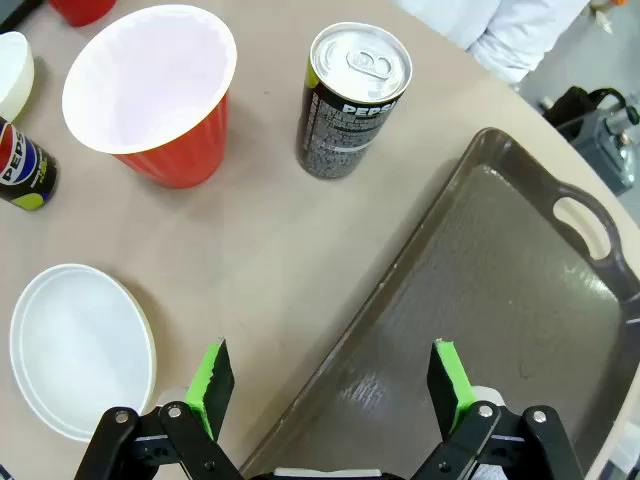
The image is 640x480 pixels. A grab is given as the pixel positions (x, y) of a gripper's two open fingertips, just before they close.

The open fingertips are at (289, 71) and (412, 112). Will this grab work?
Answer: Yes

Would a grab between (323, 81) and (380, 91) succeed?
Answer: No

